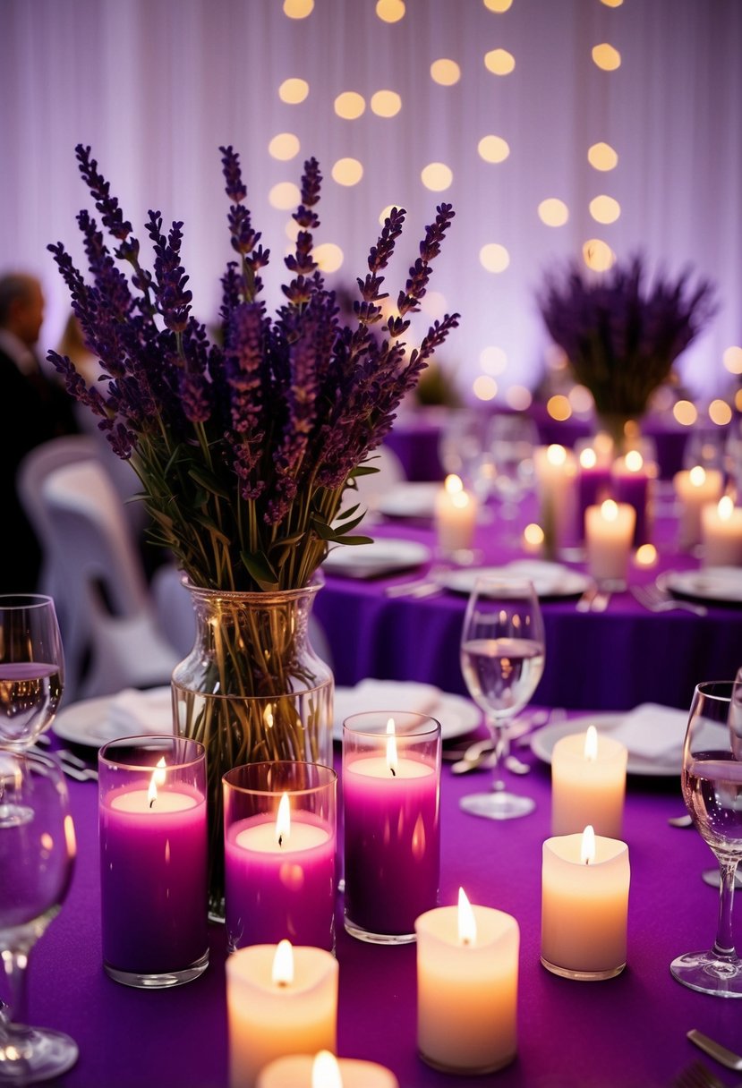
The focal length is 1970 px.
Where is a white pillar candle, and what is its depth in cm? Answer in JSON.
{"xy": [467, 988], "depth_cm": 128.2}
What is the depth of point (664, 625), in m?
2.507
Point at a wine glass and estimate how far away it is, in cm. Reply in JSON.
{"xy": [501, 673], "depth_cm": 175.1}
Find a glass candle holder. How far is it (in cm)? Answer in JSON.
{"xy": [152, 860], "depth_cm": 138.6}
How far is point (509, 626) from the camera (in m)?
1.756
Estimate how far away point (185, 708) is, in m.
1.493
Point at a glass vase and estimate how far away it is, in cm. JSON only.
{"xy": [251, 692], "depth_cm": 148.1}
